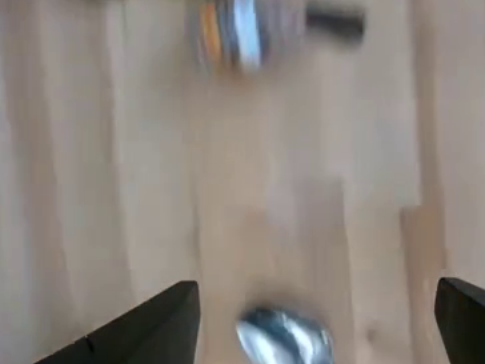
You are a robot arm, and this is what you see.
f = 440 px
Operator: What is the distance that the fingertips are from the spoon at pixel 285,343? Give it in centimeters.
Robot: 14
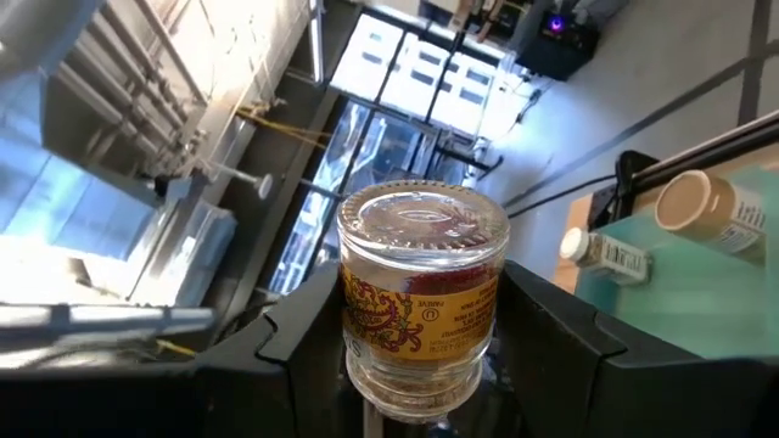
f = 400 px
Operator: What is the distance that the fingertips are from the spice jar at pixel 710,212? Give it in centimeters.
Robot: 34
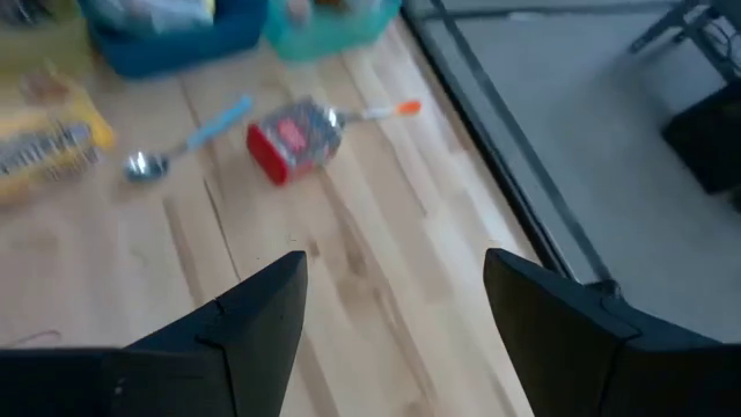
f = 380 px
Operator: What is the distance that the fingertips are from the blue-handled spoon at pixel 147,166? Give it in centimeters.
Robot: 35
